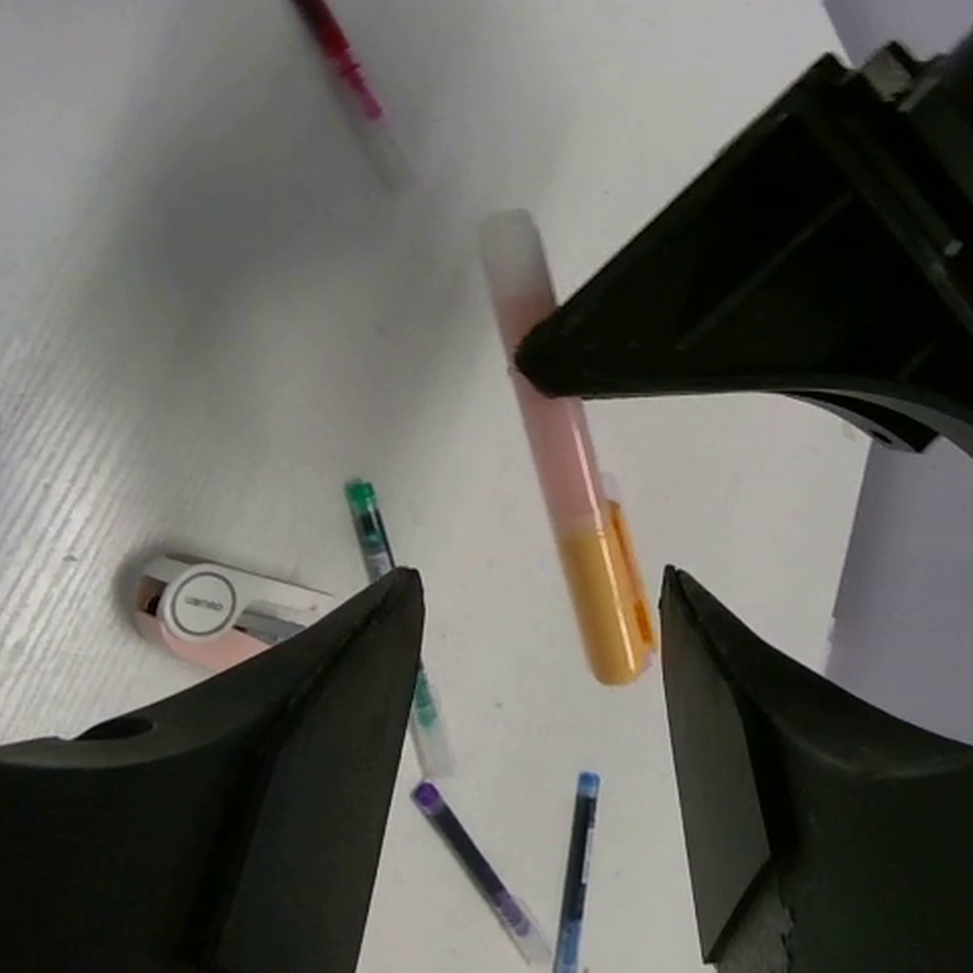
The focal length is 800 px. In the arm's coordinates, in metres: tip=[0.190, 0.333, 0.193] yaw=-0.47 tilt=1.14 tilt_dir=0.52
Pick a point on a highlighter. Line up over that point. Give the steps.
Highlighter: pixel (601, 566)
Spot straight below the gripper: (144, 534)
Error right in the picture: about 0.041 m
Error up in the picture: about -0.001 m
Picture right, in the arm's axes = (cos(yaw), sin(yaw)) = (cos(-0.47), sin(-0.47)) = (0.892, -0.453)
Picture up, in the arm's axes = (-sin(yaw), cos(yaw)) = (0.453, 0.892)
Move = error right * picture right + error up * picture up = 0.041 * (0.892, -0.453) + (-0.001) * (0.453, 0.892) = (0.036, -0.019) m
Goal = tip + move = (0.190, 0.333) + (0.036, -0.019) = (0.226, 0.314) m
Distance to move = sqrt(0.036^2 + (-0.019)^2) = 0.041 m
Lined up already (within 0.02 m)? 0.041 >= 0.02, so no
